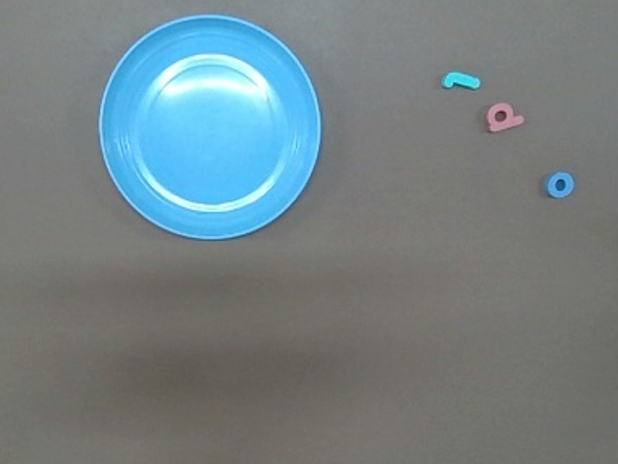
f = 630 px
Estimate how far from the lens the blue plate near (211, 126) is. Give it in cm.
57.8
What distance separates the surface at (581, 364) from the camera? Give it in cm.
67.0
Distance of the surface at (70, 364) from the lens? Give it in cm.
60.3
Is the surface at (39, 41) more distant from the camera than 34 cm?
Yes.
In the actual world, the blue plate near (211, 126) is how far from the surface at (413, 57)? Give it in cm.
19.7
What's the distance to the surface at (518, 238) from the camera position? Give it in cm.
63.9
